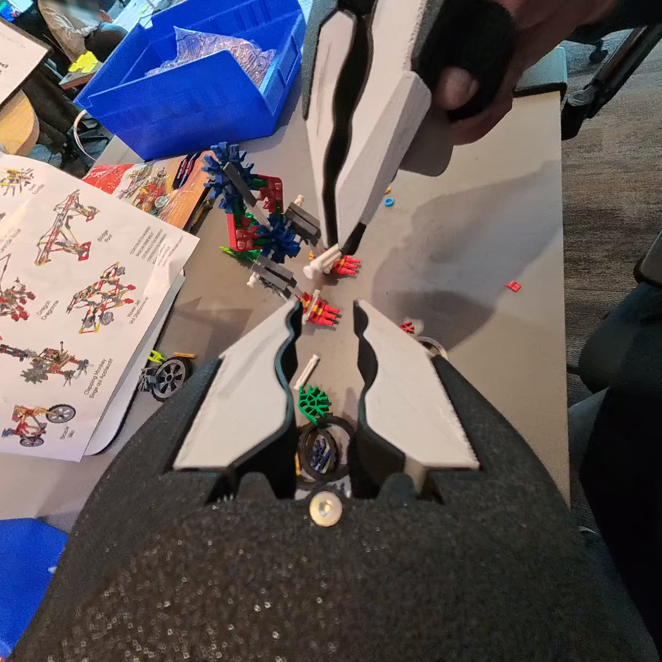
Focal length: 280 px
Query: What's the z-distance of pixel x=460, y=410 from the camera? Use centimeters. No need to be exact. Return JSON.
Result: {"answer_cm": 8}
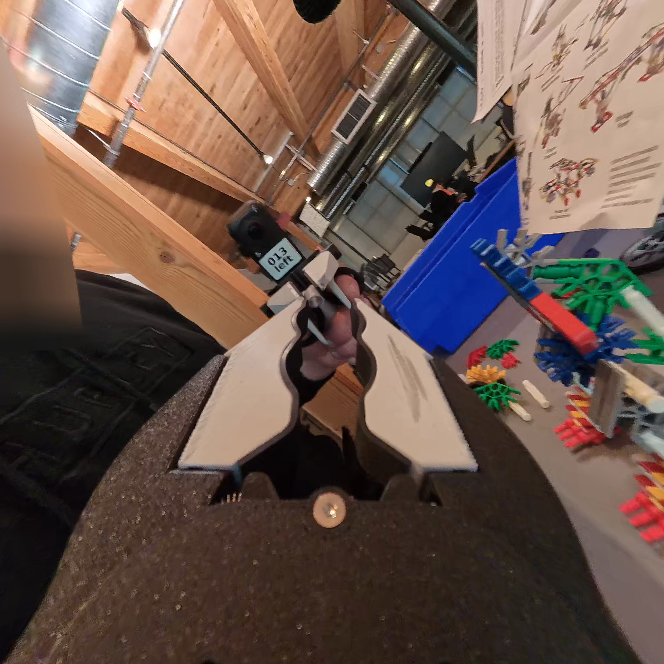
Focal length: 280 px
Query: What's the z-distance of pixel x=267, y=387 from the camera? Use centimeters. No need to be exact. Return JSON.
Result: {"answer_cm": 8}
